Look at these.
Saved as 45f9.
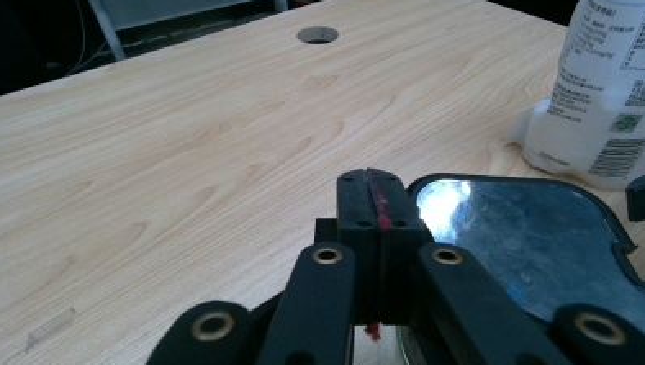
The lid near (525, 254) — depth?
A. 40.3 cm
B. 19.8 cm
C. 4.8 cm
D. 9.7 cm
D
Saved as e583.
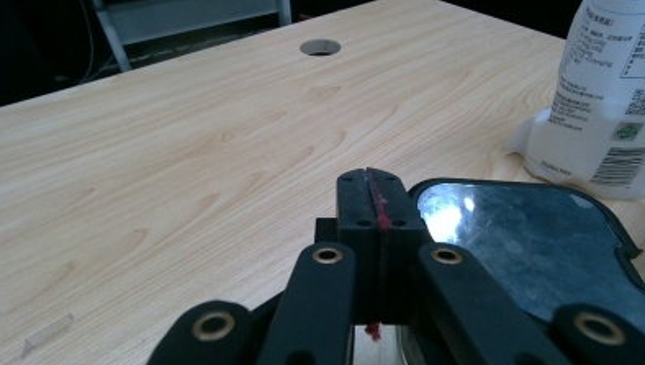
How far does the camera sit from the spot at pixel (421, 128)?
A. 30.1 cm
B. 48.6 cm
A
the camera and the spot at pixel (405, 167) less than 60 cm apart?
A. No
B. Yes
B
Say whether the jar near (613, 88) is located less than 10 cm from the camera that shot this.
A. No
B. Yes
A
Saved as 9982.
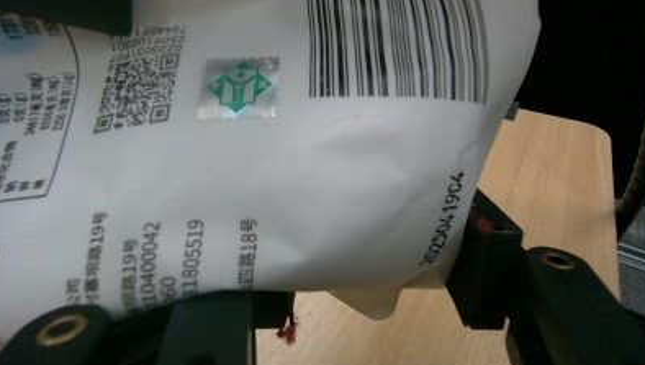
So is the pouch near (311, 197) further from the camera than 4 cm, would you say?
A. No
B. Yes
B
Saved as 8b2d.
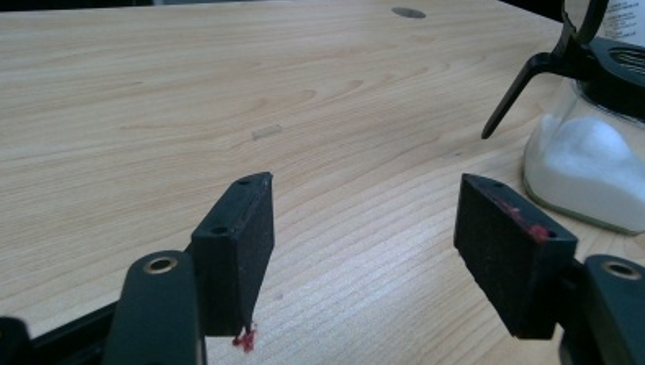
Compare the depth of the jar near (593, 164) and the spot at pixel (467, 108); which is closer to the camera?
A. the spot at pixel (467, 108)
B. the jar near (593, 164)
B
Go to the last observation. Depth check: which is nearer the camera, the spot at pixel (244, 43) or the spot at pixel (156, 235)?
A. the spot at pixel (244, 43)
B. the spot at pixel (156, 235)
B
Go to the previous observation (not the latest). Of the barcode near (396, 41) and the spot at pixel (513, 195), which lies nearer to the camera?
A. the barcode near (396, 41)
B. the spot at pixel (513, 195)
A
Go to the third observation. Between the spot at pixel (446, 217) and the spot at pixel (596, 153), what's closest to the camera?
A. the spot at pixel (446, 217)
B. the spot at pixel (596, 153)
A
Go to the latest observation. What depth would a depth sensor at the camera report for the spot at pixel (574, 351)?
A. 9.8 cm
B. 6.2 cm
B
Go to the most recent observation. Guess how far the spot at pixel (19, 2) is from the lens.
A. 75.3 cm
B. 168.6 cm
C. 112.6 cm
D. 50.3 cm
C
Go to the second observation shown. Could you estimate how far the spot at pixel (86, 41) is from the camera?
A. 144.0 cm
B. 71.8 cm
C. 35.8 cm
A
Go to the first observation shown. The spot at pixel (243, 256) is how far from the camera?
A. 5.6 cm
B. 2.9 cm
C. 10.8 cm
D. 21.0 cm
D
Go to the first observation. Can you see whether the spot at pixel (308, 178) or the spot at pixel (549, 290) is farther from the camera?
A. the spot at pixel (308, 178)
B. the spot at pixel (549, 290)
A
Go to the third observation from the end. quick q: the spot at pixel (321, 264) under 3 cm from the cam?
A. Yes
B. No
B
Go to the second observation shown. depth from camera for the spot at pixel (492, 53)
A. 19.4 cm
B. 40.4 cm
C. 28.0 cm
B
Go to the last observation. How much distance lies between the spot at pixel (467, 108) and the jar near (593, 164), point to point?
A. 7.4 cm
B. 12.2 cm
B
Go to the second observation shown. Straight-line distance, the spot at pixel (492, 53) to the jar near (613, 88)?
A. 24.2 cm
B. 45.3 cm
A
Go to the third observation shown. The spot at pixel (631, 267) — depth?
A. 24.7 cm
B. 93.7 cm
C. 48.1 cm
B
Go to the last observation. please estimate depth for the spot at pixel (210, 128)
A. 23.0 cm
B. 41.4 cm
A
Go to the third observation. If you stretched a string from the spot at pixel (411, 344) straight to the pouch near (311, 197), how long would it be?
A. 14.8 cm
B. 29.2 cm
A
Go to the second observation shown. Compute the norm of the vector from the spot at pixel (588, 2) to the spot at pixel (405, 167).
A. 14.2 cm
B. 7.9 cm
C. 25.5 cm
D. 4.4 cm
A
